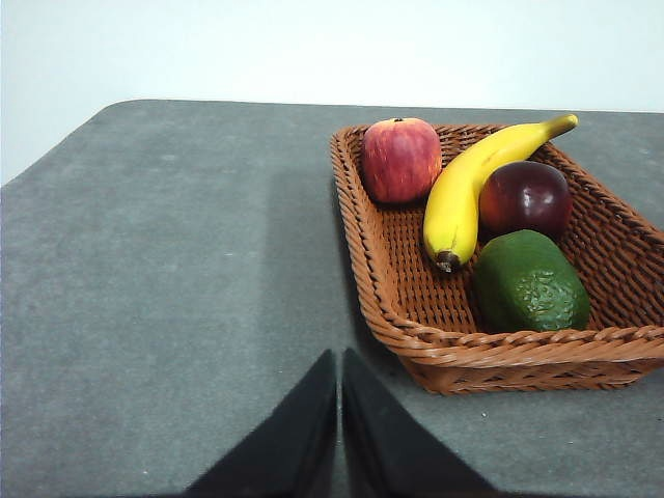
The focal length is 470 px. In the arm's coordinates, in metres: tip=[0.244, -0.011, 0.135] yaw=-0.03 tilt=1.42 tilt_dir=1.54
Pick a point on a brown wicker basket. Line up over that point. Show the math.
Brown wicker basket: pixel (498, 353)
Spot straight below the gripper: below the picture
Error right in the picture ≈ 0.069 m
Error up in the picture ≈ 0.064 m
Picture right, in the arm's axes = (cos(yaw), sin(yaw)) = (cos(-0.03), sin(-0.03)) = (1.000, -0.030)
Picture up, in the arm's axes = (-sin(yaw), cos(yaw)) = (0.030, 1.000)
Move = error right × picture right + error up × picture up = 0.069 × (1.000, -0.030) + 0.064 × (0.030, 1.000) = (0.071, 0.062) m
New position = tip + move = (0.244, -0.011) + (0.071, 0.062) = (0.315, 0.051) m
Length of the move = √(0.071² + 0.062²) = 0.094 m
Lined up already (within 0.02 m)? 0.094 ≥ 0.02, so no
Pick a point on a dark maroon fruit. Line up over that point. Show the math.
Dark maroon fruit: pixel (525, 197)
Spot straight below the gripper: below the picture
Error right in the picture ≈ 0.128 m
Error up in the picture ≈ 0.210 m
Picture right, in the arm's axes = (cos(yaw), sin(yaw)) = (cos(-0.03), sin(-0.03)) = (1.000, -0.030)
Picture up, in the arm's axes = (-sin(yaw), cos(yaw)) = (0.030, 1.000)
Move = error right × picture right + error up × picture up = 0.128 × (1.000, -0.030) + 0.210 × (0.030, 1.000) = (0.134, 0.206) m
New position = tip + move = (0.244, -0.011) + (0.134, 0.206) = (0.378, 0.195) m
Length of the move = √(0.134² + 0.206²) = 0.246 m
Lined up already (within 0.02 m)? 0.246 ≥ 0.02, so no
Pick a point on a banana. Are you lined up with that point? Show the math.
Banana: pixel (469, 187)
Spot straight below the gripper: below the picture
Error right in the picture ≈ 0.099 m
Error up in the picture ≈ 0.244 m
Picture right, in the arm's axes = (cos(yaw), sin(yaw)) = (cos(-0.03), sin(-0.03)) = (1.000, -0.030)
Picture up, in the arm's axes = (-sin(yaw), cos(yaw)) = (0.030, 1.000)
Move = error right × picture right + error up × picture up = 0.099 × (1.000, -0.030) + 0.244 × (0.030, 1.000) = (0.106, 0.241) m
New position = tip + move = (0.244, -0.011) + (0.106, 0.241) = (0.350, 0.230) m
Length of the move = √(0.106² + 0.241²) = 0.263 m
Lined up (within 0.02 m)? 0.263 ≥ 0.02, so no
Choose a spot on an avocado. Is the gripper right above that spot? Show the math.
Avocado: pixel (531, 282)
Spot straight below the gripper: below the picture
Error right in the picture ≈ 0.102 m
Error up in the picture ≈ 0.117 m
Picture right, in the arm's axes = (cos(yaw), sin(yaw)) = (cos(-0.03), sin(-0.03)) = (1.000, -0.030)
Picture up, in the arm's axes = (-sin(yaw), cos(yaw)) = (0.030, 1.000)
Move = error right × picture right + error up × picture up = 0.102 × (1.000, -0.030) + 0.117 × (0.030, 1.000) = (0.106, 0.114) m
New position = tip + move = (0.244, -0.011) + (0.106, 0.114) = (0.350, 0.103) m
Length of the move = √(0.106² + 0.114²) = 0.156 m
Lined up (within 0.02 m)? 0.156 ≥ 0.02, so no
